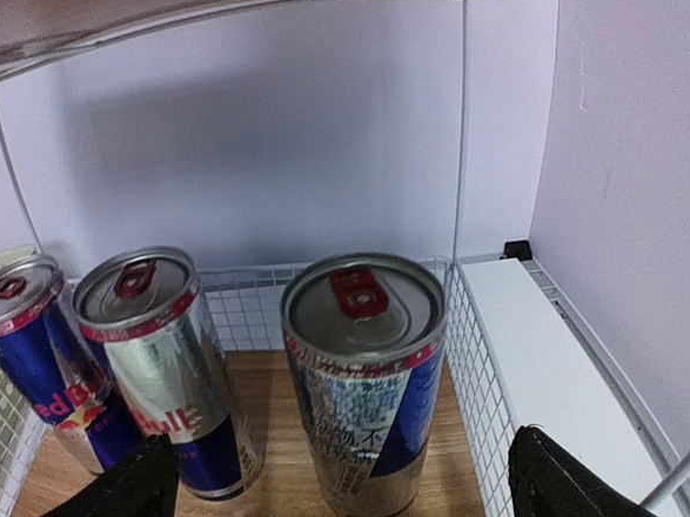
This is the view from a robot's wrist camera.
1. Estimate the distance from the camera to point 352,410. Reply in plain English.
Point 352,410 sits 11.8 cm from the camera.
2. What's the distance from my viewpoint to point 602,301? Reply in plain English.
The camera's distance to point 602,301 comes out to 30.0 cm.
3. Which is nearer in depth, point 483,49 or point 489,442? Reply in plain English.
Between point 483,49 and point 489,442, the one that comes first in depth is point 489,442.
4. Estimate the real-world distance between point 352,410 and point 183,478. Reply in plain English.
Point 352,410 and point 183,478 sit about 12.2 cm from each other.
